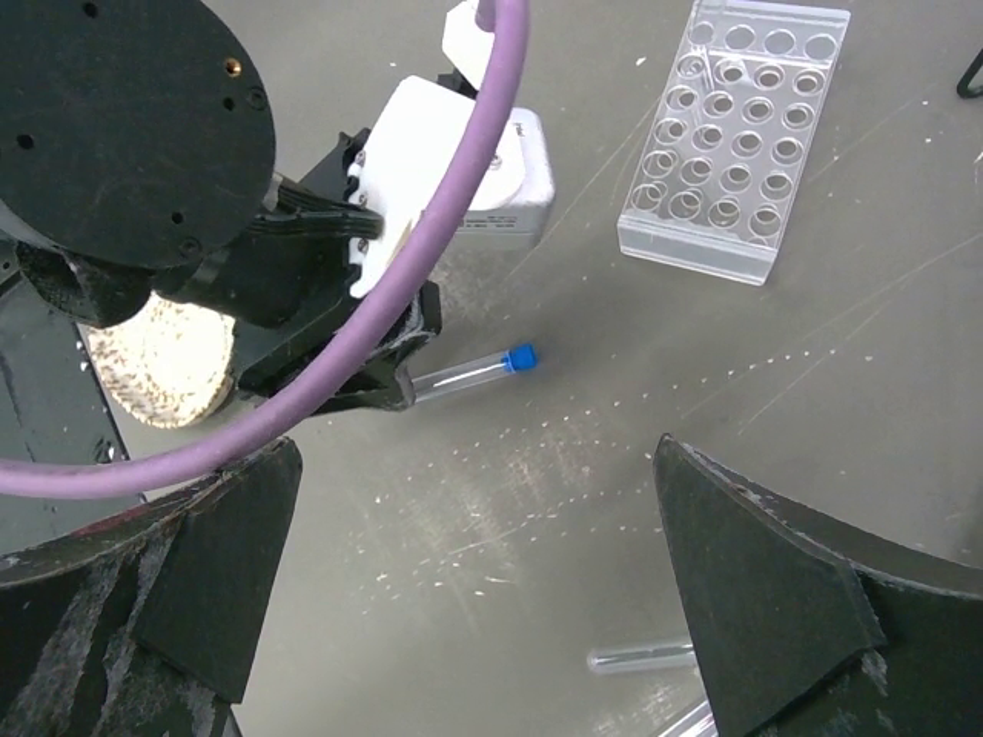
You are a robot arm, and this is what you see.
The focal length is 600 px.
[request] If you kept only the pixel columns with index below width / 2, would the tube at (240, 438) still be visible?
1) yes
2) no
[reply] 1) yes
[request] Would the tube at (240, 438) survive a crop that discards everything to the left of the gripper?
1) no
2) yes
[reply] 1) no
